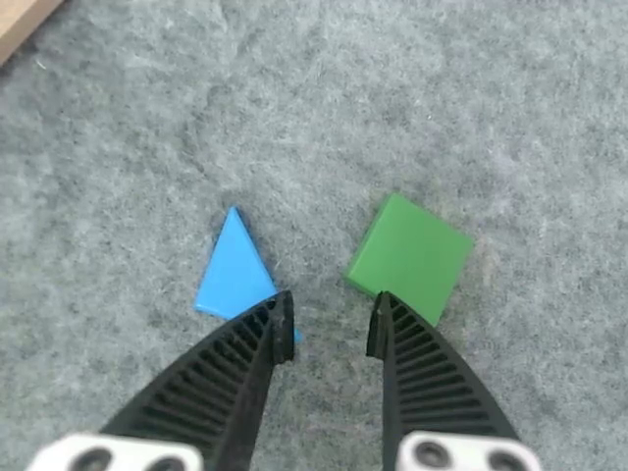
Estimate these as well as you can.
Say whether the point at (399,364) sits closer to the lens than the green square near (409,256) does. Yes.
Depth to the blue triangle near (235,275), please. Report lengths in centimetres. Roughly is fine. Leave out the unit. 14
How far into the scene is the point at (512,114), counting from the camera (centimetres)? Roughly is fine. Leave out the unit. 19
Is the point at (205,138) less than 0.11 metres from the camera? No.
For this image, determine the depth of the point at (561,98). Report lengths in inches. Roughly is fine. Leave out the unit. 8
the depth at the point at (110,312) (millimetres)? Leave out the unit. 136
